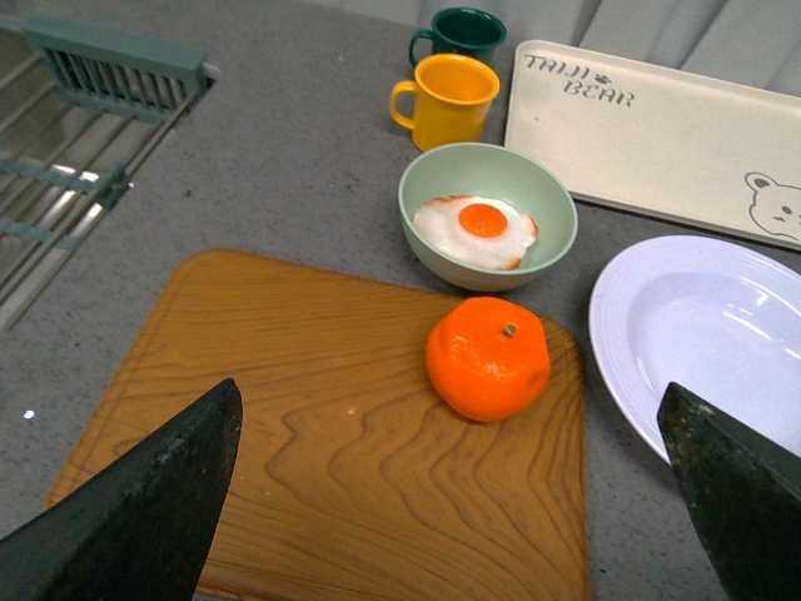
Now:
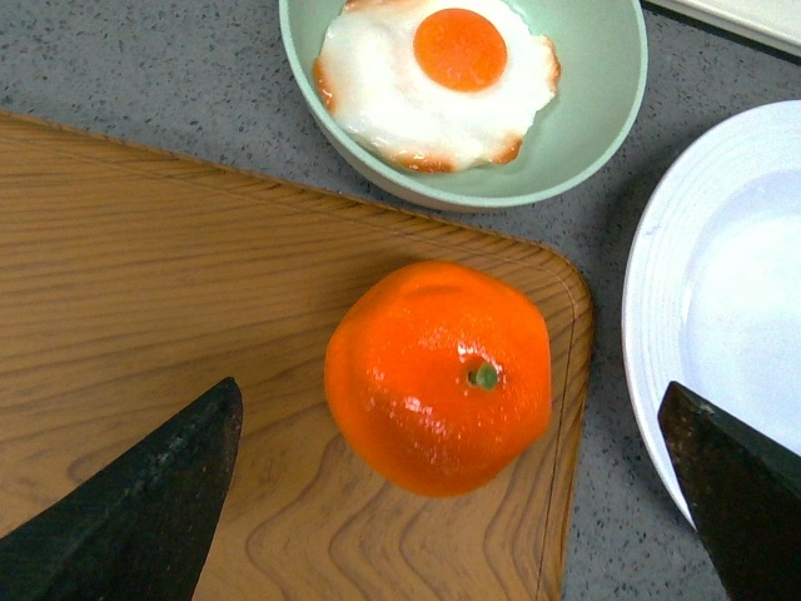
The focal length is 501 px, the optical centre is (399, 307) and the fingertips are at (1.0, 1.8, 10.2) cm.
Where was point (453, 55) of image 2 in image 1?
[479, 223]
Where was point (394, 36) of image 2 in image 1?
[448, 216]
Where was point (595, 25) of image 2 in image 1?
[550, 206]
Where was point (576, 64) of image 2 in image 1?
[544, 224]
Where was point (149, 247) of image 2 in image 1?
[326, 310]
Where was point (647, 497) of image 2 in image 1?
[641, 471]
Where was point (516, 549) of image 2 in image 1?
[550, 482]
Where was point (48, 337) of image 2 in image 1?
[274, 351]
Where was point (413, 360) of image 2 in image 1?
[474, 328]
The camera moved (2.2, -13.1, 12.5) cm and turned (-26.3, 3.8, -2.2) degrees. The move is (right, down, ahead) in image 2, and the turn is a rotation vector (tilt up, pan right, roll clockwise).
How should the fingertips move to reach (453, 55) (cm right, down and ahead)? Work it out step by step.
Same point in image 1: (479, 223)
Lens distortion: small
With the camera's turn undone = (479, 223) rotated by (26.3, -3.8, 2.2) degrees = (467, -49)
Parallax in y = -49 - 55 = -104 px
Pixels from centre = -49 - 307 = -356 px
Depth = (focal length · move down - pixels from centre · move ahead) / parallax = (501 · (-13.1) - (-356) · 12.5) / (-104) = (-6563.1 - (-4450)) / (-104) = -2113.1 / (-104) = 20.3 cm
Right of the camera = (x - centre x) · depth / focal length = (453 - 399) · 20.3 / 501 = 2.2 cm
Down from the camera = (y - centre y) · depth / focal length = (55 - 307) · 20.3 / 501 = -10.2 cm
Offset = (right, down, depth) - fingertips = (2.2, -10.2, 20.3) - (1.0, 1.8, 10.2) = (1.2, -12.0, 10.1) cm
Would the fingertips close on that exact spot? no
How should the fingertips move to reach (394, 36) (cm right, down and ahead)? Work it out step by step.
Same point in image 1: (448, 216)
Lens distortion: small
With the camera's turn undone = (448, 216) rotated by (26.3, -3.8, 2.2) degrees = (431, -62)
Parallax in y = -62 - 36 = -98 px
Pixels from centre = -62 - 307 = -369 px
Depth = (focal length · move down - pixels from centre · move ahead) / parallax = (501 · (-13.1) - (-369) · 12.5) / (-98) = (-6563.1 - (-4612.5)) / (-98) = -1950.6 / (-98) = 19.9 cm
Right of the camera = (x - centre x) · depth / focal length = (394 - 399) · 19.9 / 501 = -0.2 cm
Down from the camera = (y - centre y) · depth / focal length = (36 - 307) · 19.9 / 501 = -10.8 cm
Offset = (right, down, depth) - fingertips = (-0.2, -10.8, 19.9) - (1.0, 1.8, 10.2) = (-1.2, -12.6, 9.7) cm
Would the fingertips close on that exact spot? no
